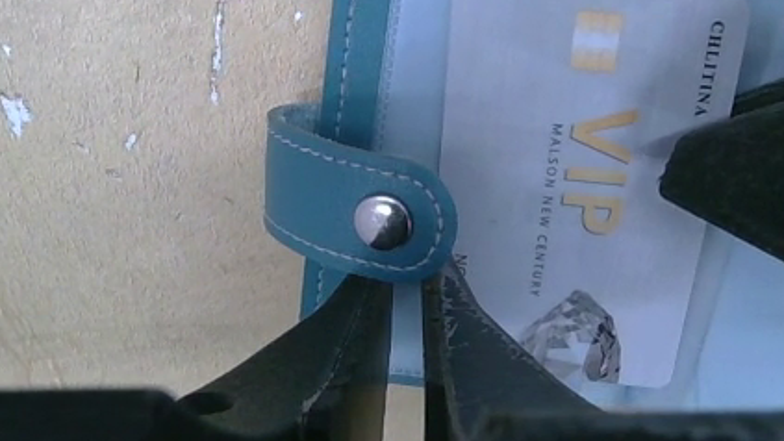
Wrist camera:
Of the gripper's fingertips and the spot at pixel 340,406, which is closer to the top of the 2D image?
The gripper's fingertips are nearer the top of the 2D image than the spot at pixel 340,406.
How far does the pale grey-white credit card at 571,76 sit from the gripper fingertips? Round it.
About 2 in from the pale grey-white credit card at 571,76.
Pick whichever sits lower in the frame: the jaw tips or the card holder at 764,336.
In the frame, the card holder at 764,336 appears lower than the jaw tips.
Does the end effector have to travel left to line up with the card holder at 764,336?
No
